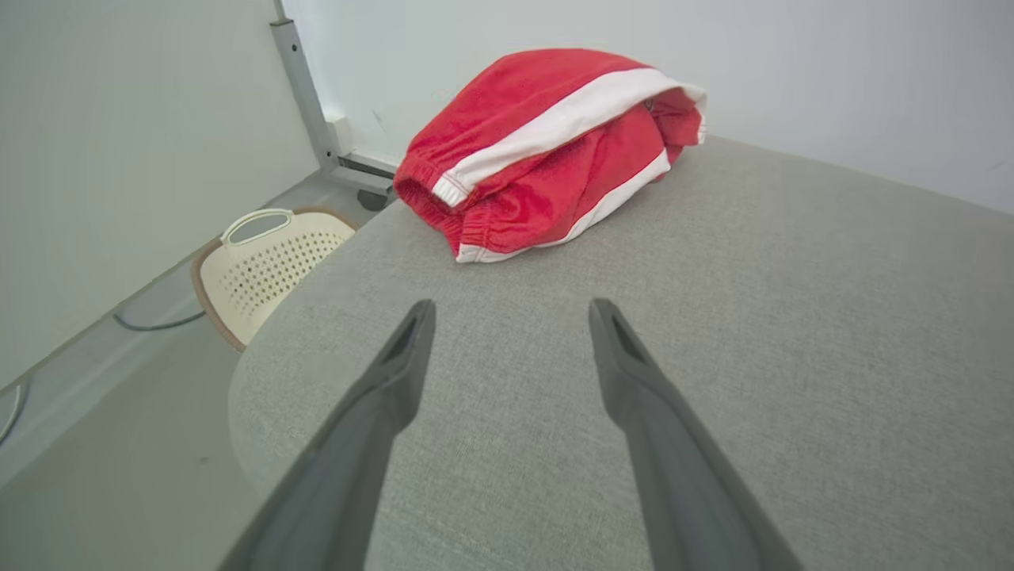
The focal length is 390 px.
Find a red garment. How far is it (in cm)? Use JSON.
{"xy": [572, 124], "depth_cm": 26.3}
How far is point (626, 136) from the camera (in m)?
0.277
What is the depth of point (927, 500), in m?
0.175
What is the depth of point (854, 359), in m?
0.220
